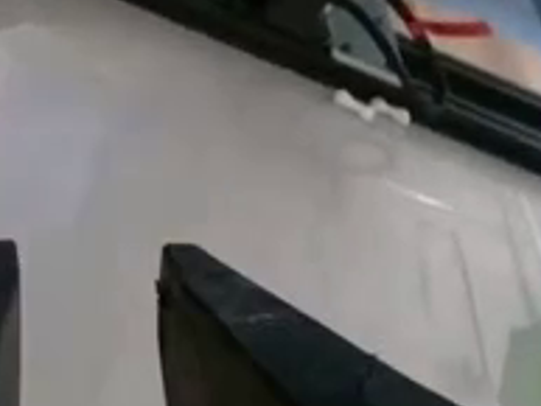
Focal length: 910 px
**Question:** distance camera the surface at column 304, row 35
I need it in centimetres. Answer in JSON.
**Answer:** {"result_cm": 57.4}

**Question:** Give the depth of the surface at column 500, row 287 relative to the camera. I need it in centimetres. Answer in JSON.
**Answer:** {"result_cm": 52.6}

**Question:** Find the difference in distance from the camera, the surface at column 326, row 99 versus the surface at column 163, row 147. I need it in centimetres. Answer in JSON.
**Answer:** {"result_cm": 11.3}

